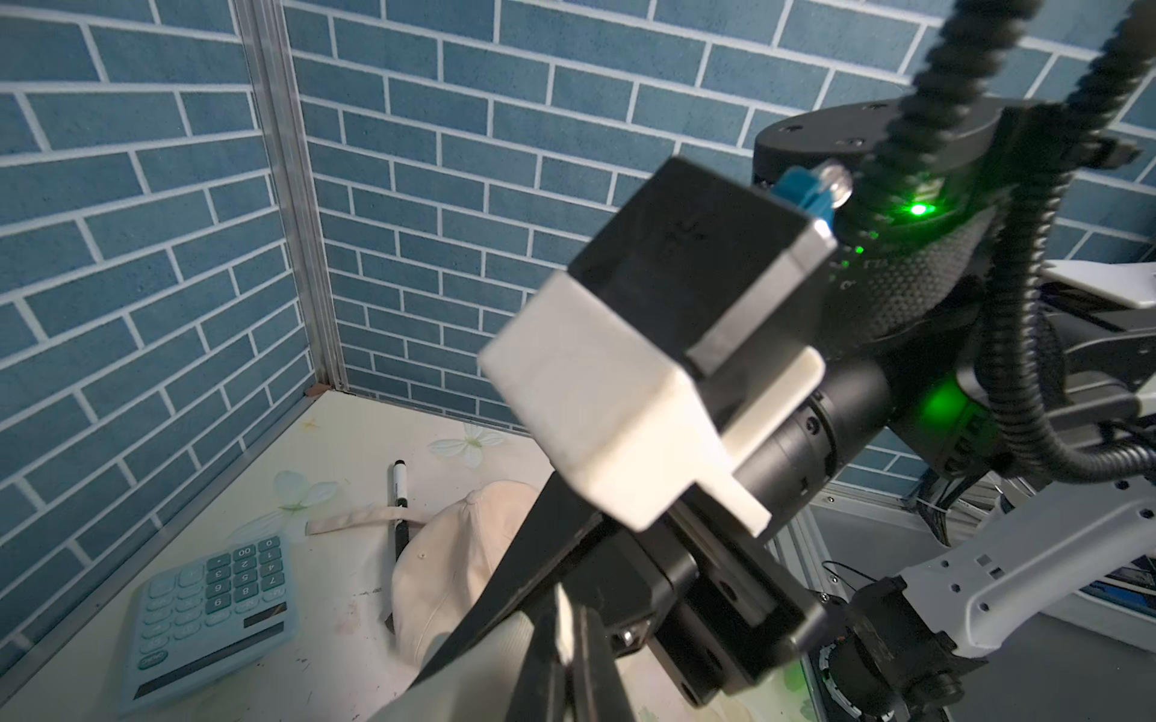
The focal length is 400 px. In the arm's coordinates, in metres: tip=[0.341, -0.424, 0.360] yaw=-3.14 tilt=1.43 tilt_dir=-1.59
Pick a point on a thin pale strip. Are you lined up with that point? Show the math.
Thin pale strip: at (566, 615)
Going straight down, the gripper lands at: (565, 616)
Error right in the image ≈ -0.002 m
Error up in the image ≈ -0.004 m
Image right, in the arm's axes = (cos(yaw), sin(yaw)) = (cos(-3.14), sin(-3.14)) = (-1.000, -0.002)
Image up, in the arm's axes = (-sin(yaw), cos(yaw)) = (0.002, -1.000)
Move = error right · image right + error up · image up = -0.002 · (-1.000, -0.002) + (-0.004) · (0.002, -1.000) = (0.002, 0.004) m
Target = tip + move = (0.341, -0.424) + (0.002, 0.004) = (0.343, -0.420) m
Distance to move = √(0.002² + 0.004²) = 0.004 m
Lined up (within 0.02 m)? 0.004 < 0.02, so yes
